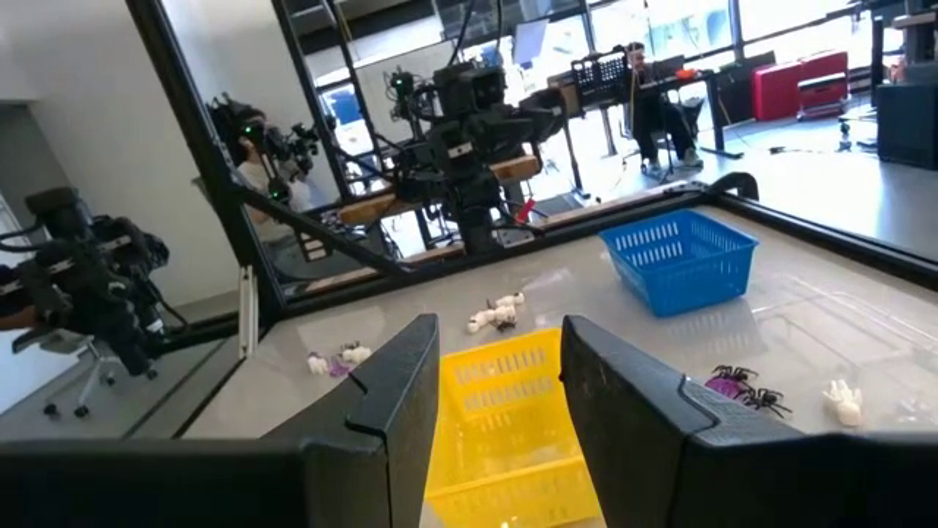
Prompt: Which way to the blue basket at x=705, y=280 from the tool tip, left or right?
Response: right

Prompt: how far do the fingers have to go forward to get to the blue basket at x=705, y=280
Response: 315mm

Prompt: how far r the fingers from the orange rectangular plastic basket at x=509, y=475
Response: 172mm

